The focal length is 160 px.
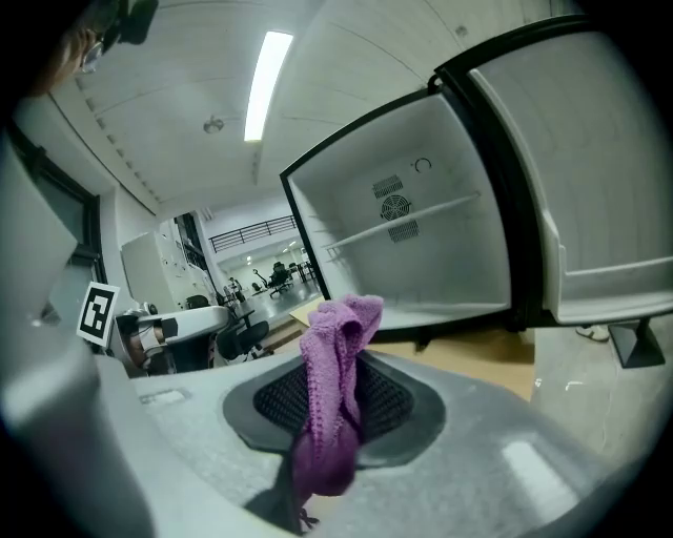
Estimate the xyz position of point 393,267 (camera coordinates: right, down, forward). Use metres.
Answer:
(0.182, -0.010, 0.502)

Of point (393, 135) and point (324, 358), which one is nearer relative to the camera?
point (324, 358)

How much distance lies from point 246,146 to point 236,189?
103.8cm

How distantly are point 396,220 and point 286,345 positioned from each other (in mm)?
2579

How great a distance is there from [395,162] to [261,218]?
15.333 ft

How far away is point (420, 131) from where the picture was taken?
281mm

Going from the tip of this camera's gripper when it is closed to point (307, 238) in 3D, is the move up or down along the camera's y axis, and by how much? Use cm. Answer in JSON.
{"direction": "up", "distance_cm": 13.1}

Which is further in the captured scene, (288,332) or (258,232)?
(258,232)

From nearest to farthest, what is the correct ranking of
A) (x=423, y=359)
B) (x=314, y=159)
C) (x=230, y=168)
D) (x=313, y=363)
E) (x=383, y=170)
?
(x=313, y=363)
(x=423, y=359)
(x=314, y=159)
(x=383, y=170)
(x=230, y=168)

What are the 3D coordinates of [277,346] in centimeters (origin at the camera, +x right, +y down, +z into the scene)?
(-96.2, 119.5, 228.0)

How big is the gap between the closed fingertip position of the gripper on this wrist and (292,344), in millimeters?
2558

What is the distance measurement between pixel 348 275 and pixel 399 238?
0.198 meters

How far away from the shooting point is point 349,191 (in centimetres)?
49.6

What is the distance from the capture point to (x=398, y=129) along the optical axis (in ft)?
0.868

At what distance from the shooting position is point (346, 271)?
464 millimetres

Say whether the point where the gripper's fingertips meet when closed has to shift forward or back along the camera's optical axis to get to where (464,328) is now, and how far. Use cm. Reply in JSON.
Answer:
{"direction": "forward", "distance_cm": 17.0}

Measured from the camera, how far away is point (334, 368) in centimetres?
8.7

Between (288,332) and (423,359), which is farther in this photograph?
(288,332)

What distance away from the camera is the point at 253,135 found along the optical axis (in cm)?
128.0

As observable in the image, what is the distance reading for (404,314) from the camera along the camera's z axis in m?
0.362

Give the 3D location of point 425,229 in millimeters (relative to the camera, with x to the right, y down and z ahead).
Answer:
(259, -122, 431)

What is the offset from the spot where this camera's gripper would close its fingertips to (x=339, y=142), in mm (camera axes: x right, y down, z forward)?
(9, -318, 169)

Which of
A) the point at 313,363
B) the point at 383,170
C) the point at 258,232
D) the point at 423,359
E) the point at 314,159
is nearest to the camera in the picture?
the point at 313,363

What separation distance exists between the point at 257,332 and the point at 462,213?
6.320 ft

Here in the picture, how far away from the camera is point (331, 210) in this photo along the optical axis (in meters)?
0.481

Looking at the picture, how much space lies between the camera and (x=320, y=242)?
1.279ft

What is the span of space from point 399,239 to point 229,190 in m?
3.328
